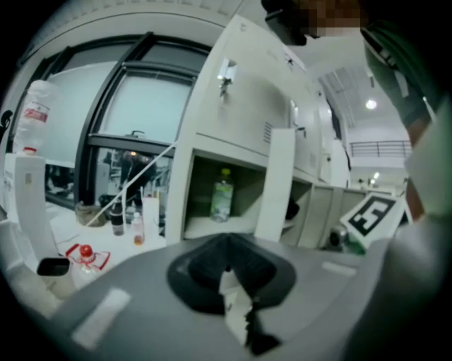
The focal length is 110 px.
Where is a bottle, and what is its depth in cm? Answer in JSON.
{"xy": [220, 194], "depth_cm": 35.5}
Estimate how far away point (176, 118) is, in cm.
82.5
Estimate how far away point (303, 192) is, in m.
0.474
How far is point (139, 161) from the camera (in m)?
0.709
